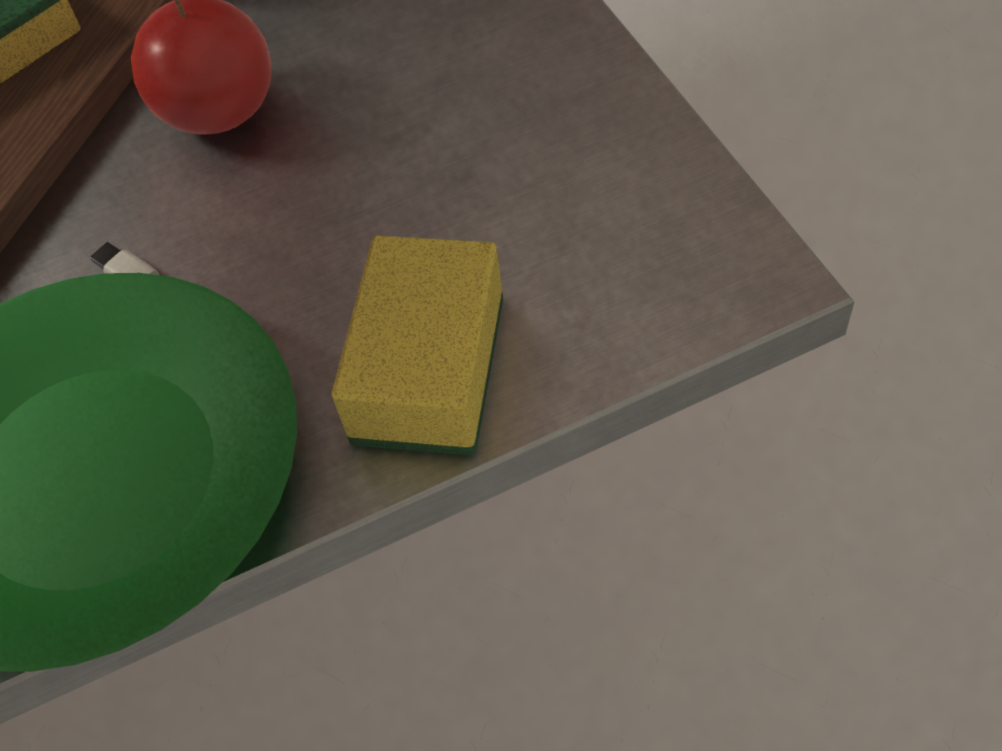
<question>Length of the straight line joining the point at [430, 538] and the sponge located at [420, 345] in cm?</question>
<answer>74.1 centimetres</answer>
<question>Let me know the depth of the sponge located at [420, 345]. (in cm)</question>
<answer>49.0 centimetres</answer>
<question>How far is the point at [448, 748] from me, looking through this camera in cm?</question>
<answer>108.8 centimetres</answer>
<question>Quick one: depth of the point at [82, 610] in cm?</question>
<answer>47.1 centimetres</answer>
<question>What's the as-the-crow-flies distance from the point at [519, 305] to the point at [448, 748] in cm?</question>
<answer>66.1 centimetres</answer>
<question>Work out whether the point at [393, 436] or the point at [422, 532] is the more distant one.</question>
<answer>the point at [422, 532]</answer>
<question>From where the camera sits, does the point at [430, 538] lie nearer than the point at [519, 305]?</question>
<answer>no</answer>
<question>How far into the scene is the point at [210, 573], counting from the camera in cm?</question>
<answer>46.3 centimetres</answer>
